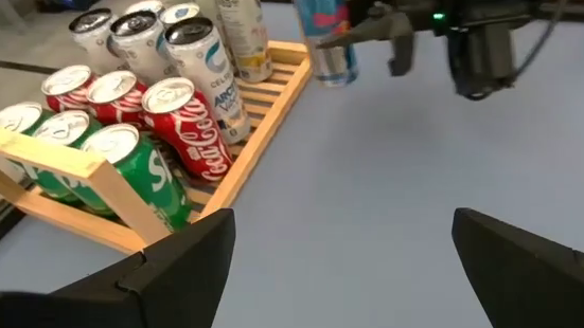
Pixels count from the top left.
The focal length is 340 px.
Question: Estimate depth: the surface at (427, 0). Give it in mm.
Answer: I'd say 321 mm.

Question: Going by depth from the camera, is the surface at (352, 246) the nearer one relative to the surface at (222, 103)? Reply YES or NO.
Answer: YES

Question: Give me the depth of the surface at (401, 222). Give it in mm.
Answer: 355 mm, roughly.

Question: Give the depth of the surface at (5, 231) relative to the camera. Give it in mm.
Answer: Looks like 400 mm.

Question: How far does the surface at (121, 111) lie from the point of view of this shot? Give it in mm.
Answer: It's 352 mm away.

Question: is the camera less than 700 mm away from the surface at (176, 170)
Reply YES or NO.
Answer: YES

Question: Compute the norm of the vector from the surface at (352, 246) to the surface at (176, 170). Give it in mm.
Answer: 212 mm

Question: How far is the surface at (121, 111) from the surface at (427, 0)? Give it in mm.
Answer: Around 320 mm, point to point.

